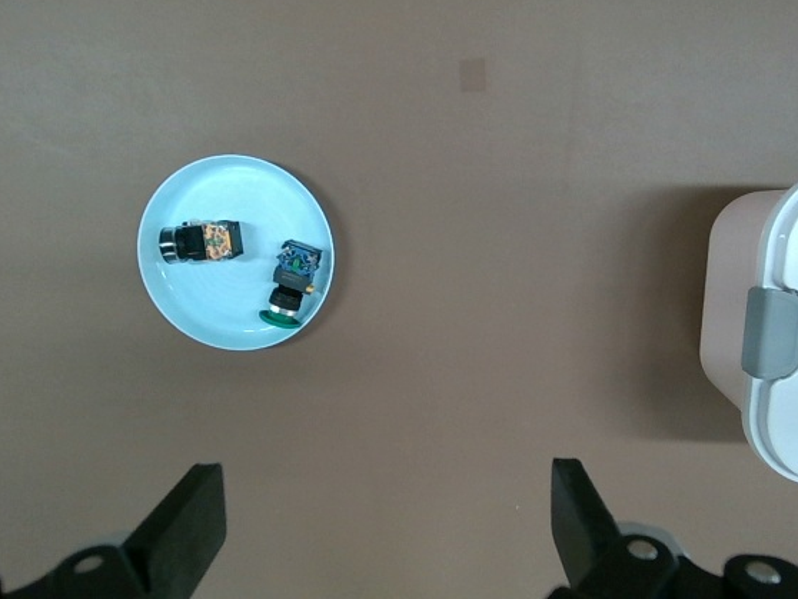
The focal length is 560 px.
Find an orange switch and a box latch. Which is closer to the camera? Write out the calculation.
Orange switch: pixel (200, 242), depth ≈ 50.6 cm
Box latch: pixel (774, 333), depth ≈ 38.0 cm
Compare the depths: 38.0 < 50.6
Answer: box latch
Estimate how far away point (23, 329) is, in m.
0.547
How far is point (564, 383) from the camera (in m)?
0.548
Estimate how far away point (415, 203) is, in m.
0.523
